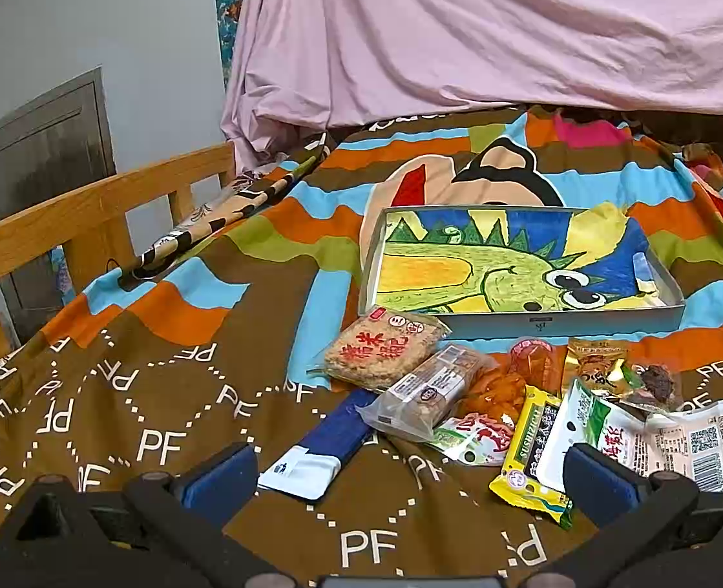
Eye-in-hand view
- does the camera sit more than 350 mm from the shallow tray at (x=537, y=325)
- Yes
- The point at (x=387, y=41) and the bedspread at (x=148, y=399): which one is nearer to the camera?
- The bedspread at (x=148, y=399)
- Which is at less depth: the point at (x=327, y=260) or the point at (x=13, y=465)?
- The point at (x=13, y=465)
